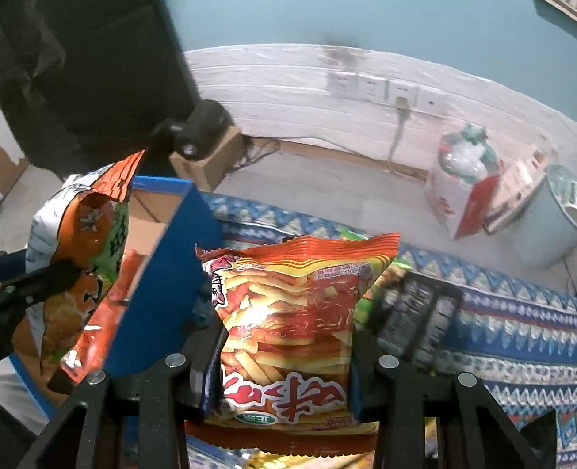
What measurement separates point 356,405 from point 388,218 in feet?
2.61

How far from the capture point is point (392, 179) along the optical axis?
86.7 cm

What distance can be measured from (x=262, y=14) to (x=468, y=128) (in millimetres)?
627

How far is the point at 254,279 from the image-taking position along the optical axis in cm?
9.2

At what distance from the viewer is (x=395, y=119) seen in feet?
2.37

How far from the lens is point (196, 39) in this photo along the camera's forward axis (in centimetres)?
69.4

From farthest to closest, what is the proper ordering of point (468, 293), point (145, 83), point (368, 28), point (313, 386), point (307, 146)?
1. point (307, 146)
2. point (145, 83)
3. point (368, 28)
4. point (468, 293)
5. point (313, 386)

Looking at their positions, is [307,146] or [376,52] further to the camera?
[307,146]

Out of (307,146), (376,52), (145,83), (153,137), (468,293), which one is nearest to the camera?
(468,293)

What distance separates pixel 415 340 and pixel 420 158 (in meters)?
0.72

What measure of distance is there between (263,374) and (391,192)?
86.1 centimetres

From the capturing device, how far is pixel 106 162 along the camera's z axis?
665 mm

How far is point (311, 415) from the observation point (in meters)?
0.07

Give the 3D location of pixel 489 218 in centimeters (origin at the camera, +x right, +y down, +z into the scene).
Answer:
(61.9, -5.5, 67.2)

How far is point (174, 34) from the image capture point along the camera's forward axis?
27.02 inches

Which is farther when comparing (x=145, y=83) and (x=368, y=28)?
(x=145, y=83)

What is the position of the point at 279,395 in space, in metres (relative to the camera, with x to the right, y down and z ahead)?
(-0.003, 0.048, 0.072)

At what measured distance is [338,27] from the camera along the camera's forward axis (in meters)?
0.55

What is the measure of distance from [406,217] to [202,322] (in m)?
0.70

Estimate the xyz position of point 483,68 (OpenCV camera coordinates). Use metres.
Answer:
(0.494, -0.422, 0.457)

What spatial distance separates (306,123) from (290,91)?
13.3cm

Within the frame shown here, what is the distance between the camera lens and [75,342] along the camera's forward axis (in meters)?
0.14

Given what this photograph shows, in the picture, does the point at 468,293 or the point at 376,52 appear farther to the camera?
the point at 376,52
